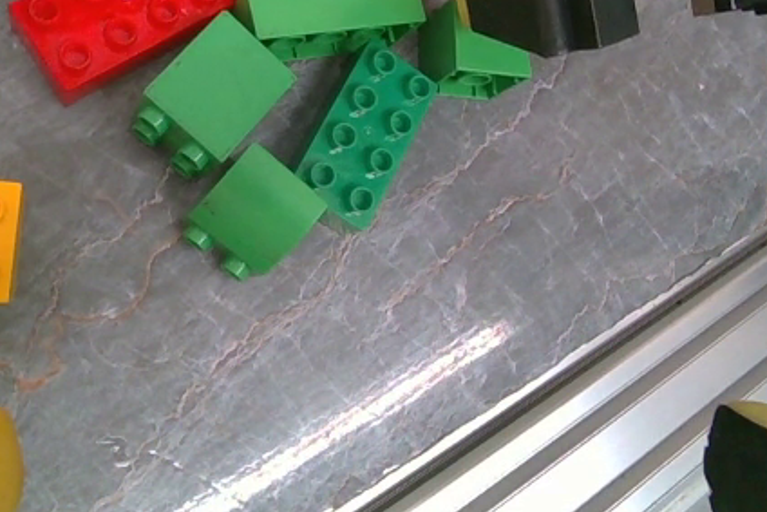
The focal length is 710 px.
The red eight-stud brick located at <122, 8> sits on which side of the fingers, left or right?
left
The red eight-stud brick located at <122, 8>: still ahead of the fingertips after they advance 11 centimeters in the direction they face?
yep
